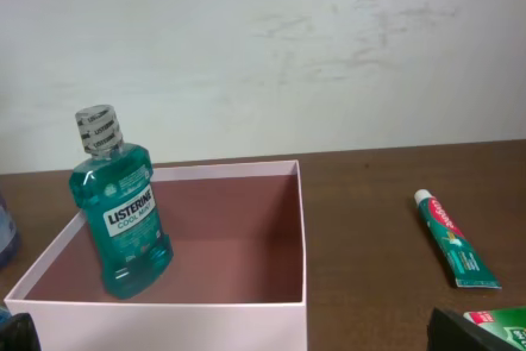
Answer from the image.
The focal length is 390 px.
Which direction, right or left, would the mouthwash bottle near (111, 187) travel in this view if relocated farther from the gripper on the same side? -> Left.
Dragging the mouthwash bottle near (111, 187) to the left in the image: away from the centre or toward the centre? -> Away from the centre.
